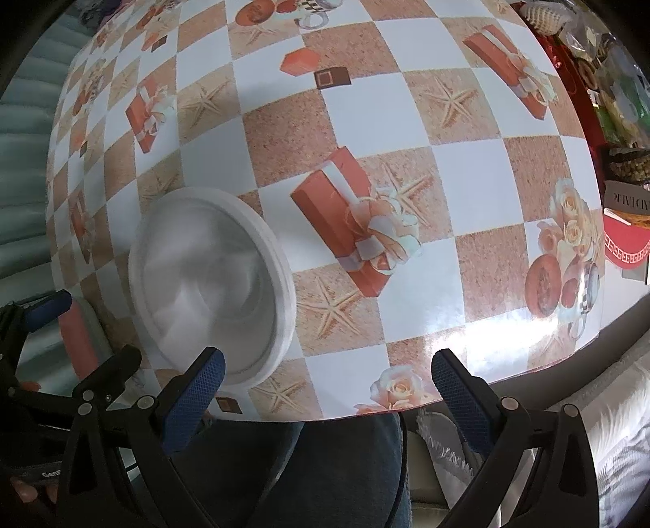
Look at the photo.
From where this photo was taken, how far away is point [462, 345] (centimeters)?
Answer: about 17.0 cm
Distance of point [342, 154] from the lens (centimeters)?
Answer: about 15.8 cm
I want to know how far point [170, 110] is from point [139, 218]. In centimeters, please.
Answer: about 11.0 cm
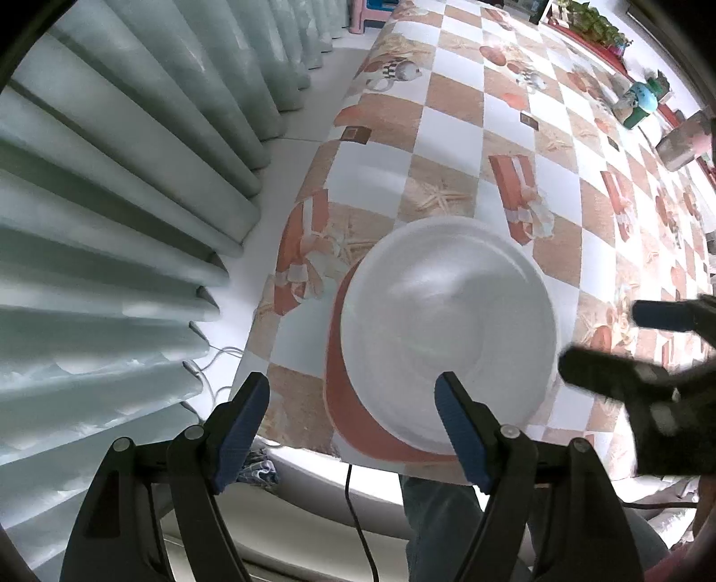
From where this photo was taken, how far away is point [417, 183] (centimeters)?
Answer: about 19.6 cm
Distance of point [527, 224] from the lens (centimeters)?
Answer: about 19.8 cm
I want to know how far point [417, 183] is from point [277, 435]. In centimeters, please.
Answer: about 22.2 cm
